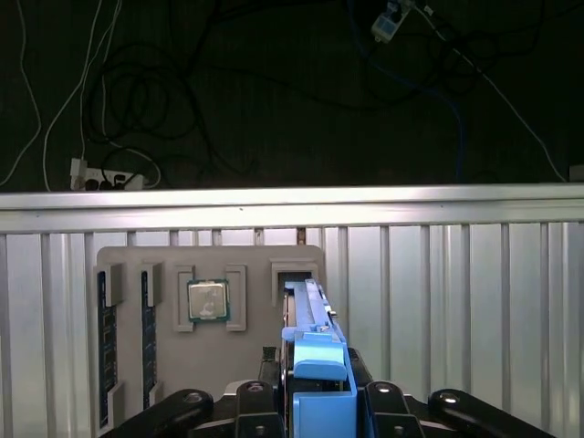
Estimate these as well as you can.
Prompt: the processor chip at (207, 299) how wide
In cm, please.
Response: Something like 3.5 centimetres.

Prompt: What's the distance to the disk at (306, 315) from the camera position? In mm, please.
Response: It's roughly 178 millimetres from the lens.

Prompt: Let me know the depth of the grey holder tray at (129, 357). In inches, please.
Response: Its depth is about 12.9 inches.

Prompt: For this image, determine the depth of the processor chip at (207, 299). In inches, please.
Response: The processor chip at (207, 299) sits about 12.6 inches away.

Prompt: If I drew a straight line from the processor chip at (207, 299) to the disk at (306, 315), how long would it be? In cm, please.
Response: Around 16.6 centimetres.

